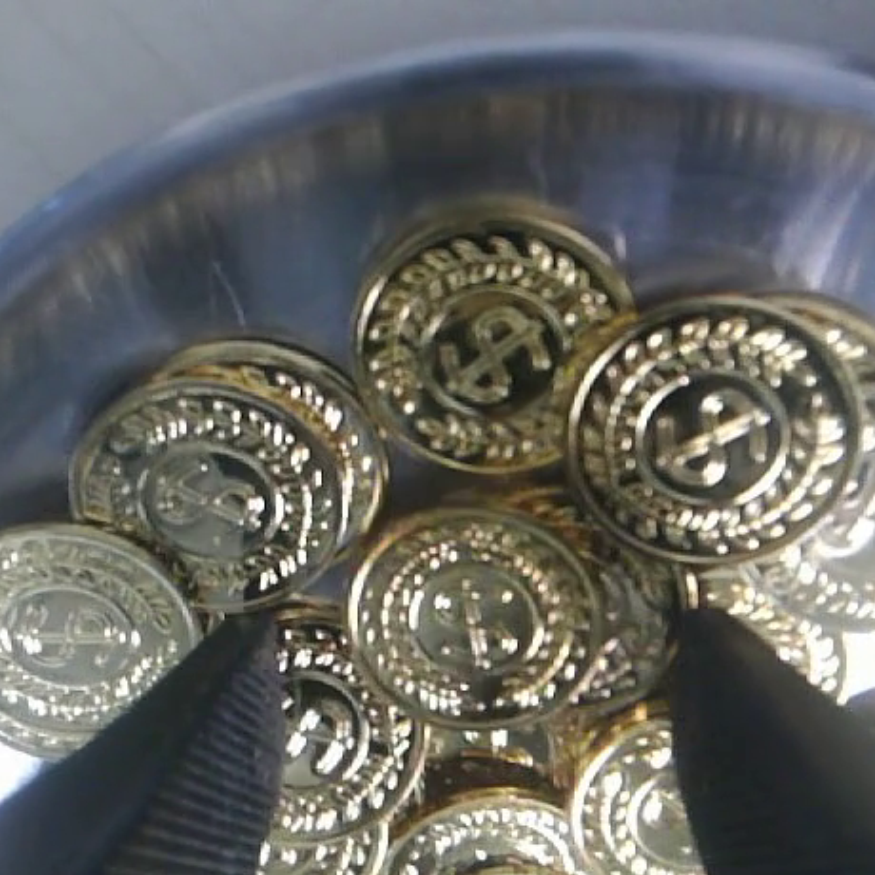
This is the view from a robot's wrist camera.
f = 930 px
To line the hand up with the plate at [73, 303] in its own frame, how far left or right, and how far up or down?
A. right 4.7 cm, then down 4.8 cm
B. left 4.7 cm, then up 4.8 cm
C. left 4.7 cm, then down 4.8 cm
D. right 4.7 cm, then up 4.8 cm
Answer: B
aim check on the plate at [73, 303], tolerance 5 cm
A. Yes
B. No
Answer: B
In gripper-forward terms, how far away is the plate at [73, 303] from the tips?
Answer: 0.7 cm
